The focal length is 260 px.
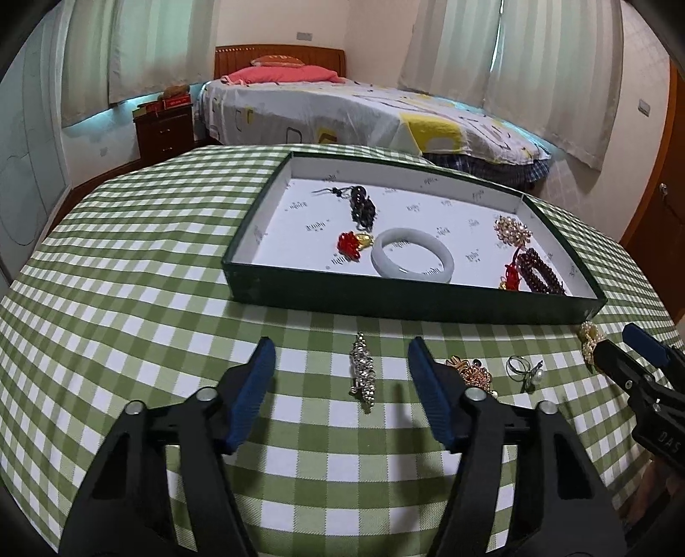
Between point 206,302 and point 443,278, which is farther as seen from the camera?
point 443,278

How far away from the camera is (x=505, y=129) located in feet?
3.631

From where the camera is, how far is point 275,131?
0.819 metres

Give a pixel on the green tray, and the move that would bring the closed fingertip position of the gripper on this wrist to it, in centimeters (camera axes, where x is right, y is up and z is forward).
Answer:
[385, 306], offset (2.7, 1.6, 3.0)

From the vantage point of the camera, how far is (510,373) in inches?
5.60

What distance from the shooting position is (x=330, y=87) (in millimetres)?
1227

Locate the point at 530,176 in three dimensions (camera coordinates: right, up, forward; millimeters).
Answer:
(1045, 558, 1121)

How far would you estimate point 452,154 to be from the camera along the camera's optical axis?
0.585 metres

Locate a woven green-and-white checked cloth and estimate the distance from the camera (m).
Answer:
(129, 279), 0.164 m

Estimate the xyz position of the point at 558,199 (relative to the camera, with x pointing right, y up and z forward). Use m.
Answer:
(1.410, 0.503, 1.237)

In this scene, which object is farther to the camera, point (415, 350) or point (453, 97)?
point (453, 97)

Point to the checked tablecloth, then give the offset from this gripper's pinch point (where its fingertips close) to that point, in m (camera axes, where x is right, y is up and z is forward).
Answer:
(129, 300), offset (-0.161, 0.017, 0.019)

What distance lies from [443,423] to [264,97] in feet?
3.673

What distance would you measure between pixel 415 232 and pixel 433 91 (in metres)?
1.997

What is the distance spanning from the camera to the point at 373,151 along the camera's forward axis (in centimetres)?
44.2

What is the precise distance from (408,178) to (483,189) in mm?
109

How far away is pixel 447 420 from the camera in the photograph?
0.216ft

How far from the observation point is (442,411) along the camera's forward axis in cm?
7.0

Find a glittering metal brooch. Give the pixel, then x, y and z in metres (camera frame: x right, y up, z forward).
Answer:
[362, 372], at (0.011, -0.052, 0.137)

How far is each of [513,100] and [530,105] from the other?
0.421ft

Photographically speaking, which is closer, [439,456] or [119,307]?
[439,456]
